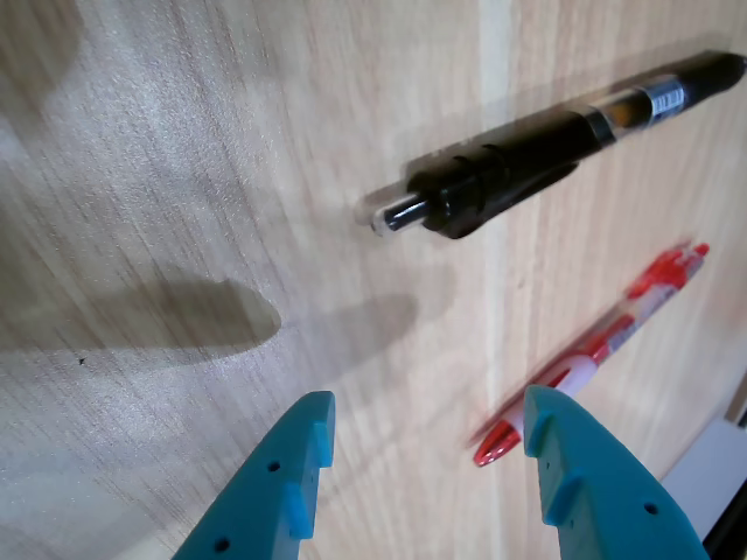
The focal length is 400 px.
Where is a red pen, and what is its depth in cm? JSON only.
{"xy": [597, 349], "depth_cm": 23.2}
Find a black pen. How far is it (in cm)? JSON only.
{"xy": [525, 152], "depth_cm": 12.8}
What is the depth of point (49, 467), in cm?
11.1
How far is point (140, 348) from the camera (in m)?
0.11
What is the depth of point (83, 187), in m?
0.09
